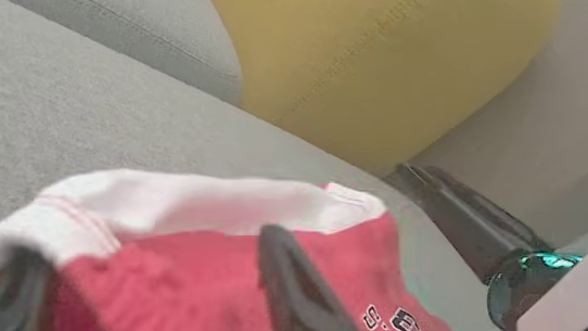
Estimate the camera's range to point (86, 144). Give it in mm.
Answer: about 219 mm
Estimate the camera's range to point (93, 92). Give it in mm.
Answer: about 256 mm
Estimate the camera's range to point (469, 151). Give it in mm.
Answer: about 833 mm
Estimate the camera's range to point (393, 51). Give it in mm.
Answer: about 667 mm
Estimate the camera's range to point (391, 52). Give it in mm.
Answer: about 665 mm
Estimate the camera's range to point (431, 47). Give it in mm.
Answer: about 679 mm
